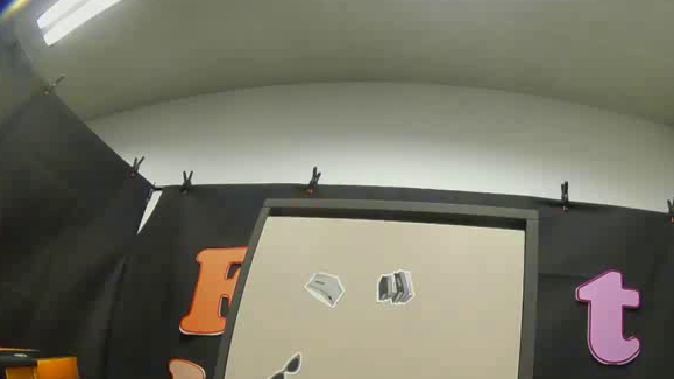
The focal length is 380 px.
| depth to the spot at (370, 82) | 7.7 ft |
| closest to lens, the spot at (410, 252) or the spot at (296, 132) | the spot at (410, 252) |
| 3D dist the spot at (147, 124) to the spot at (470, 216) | 9.4 ft |
